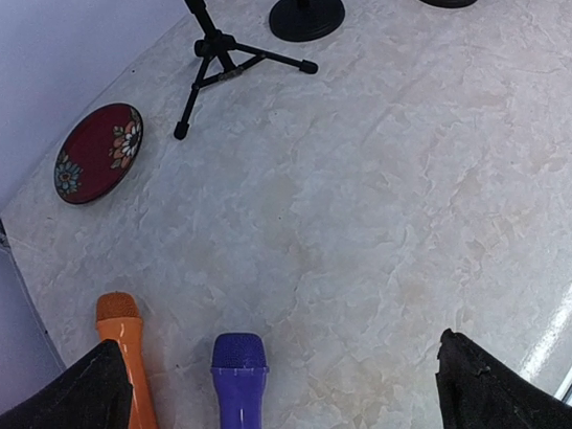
Along the gripper's forward direction, how far do the fingertips have left to the microphone at (241, 370)?
10.6 cm.
Tell me whether the hand should shift up or down, as the wrist camera sees it, to point at the microphone at (241, 370).
I'd say down.
Is the microphone at (241, 370) right of the gripper or left of it?
Left!
